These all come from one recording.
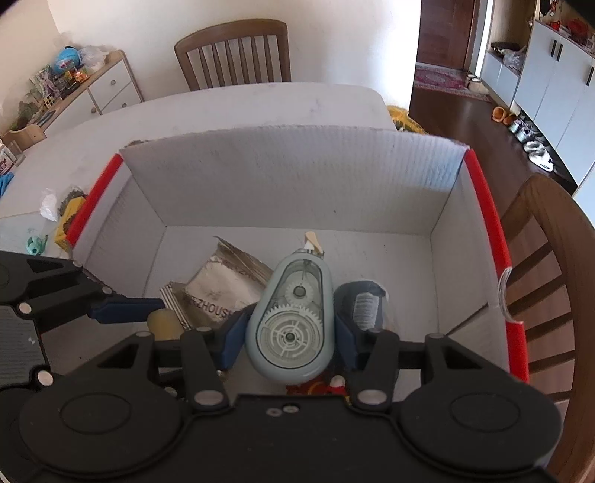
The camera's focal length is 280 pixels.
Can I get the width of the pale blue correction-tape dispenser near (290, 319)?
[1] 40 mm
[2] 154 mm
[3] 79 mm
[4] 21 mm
[1] 40 mm
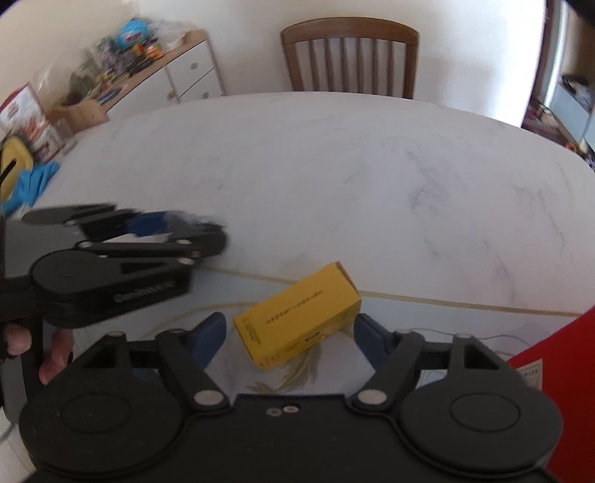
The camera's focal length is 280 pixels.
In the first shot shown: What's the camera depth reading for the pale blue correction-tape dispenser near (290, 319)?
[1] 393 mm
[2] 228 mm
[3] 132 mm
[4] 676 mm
[3] 132 mm
